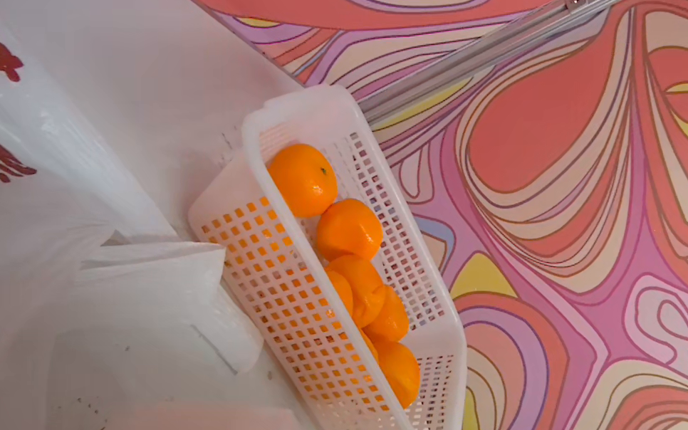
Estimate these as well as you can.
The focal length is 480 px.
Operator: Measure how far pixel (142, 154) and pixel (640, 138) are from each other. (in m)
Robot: Around 0.639m.
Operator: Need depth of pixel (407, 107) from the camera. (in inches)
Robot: Around 34.3in.
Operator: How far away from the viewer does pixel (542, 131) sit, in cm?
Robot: Around 73.6cm.
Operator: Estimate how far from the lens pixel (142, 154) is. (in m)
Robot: Around 0.432m.
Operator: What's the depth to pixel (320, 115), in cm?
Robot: Around 56.0cm.
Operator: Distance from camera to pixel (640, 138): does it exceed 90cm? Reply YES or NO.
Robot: NO.
